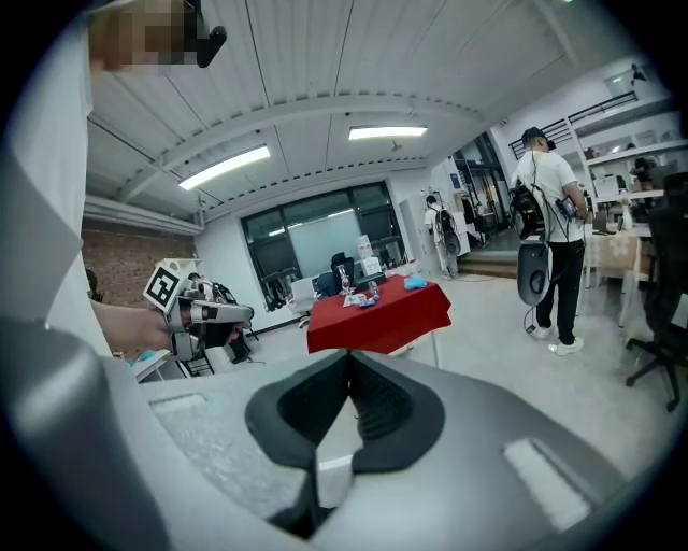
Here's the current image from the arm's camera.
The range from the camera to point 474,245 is 370.1 centimetres.
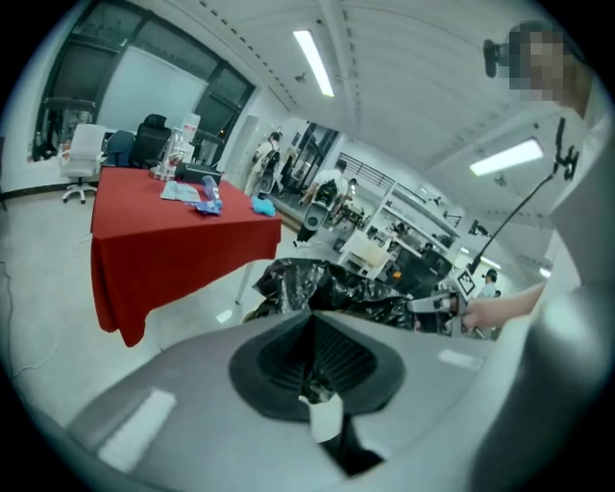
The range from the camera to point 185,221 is 36.8 centimetres.
